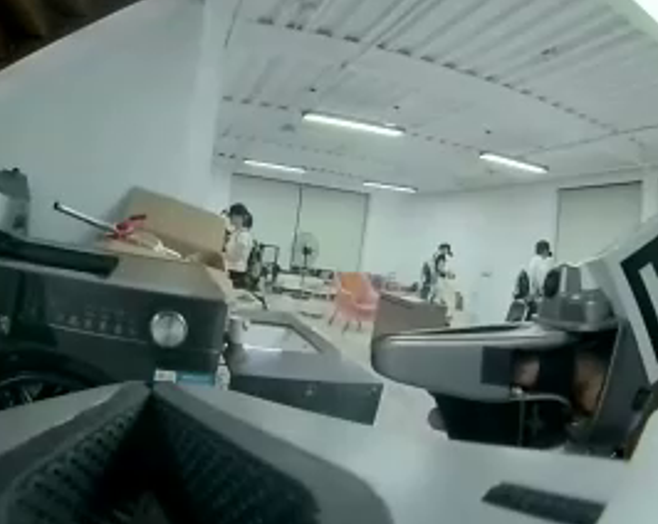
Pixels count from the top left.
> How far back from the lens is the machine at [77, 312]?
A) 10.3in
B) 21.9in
B)
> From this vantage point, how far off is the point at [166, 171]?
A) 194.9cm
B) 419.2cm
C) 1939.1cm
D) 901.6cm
A)
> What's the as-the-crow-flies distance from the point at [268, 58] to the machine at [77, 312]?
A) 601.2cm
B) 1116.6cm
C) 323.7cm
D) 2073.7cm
C)
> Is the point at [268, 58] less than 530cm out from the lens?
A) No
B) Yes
B)
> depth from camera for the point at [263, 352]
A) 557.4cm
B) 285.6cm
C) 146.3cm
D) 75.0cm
C)
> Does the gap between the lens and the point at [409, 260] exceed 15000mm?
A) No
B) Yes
A)
